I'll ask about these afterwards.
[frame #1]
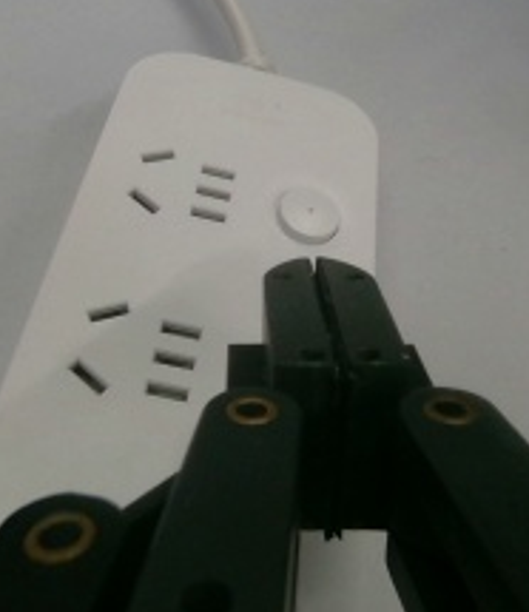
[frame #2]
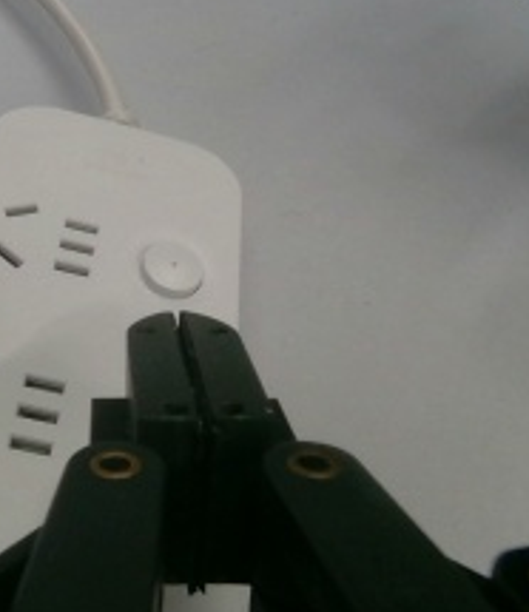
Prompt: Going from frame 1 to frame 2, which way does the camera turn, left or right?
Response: right

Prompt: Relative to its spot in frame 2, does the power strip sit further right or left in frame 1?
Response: right

